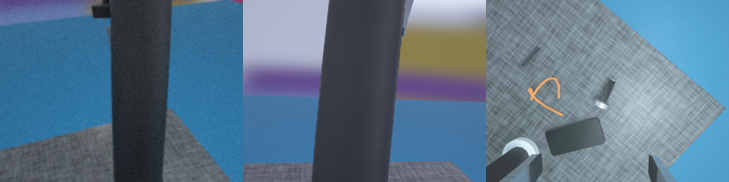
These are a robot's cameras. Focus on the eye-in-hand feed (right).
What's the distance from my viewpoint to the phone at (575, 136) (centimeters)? 41.0 centimeters from the camera.
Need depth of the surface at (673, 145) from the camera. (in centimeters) Roughly 40.8 centimeters from the viewpoint.
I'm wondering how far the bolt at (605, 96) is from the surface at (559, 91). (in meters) Straight line: 0.120 meters.
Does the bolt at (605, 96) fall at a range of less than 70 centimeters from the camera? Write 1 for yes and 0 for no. 1
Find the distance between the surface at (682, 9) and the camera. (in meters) Somewhere near 1.065 meters.
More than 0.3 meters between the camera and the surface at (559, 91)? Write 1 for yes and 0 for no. 1
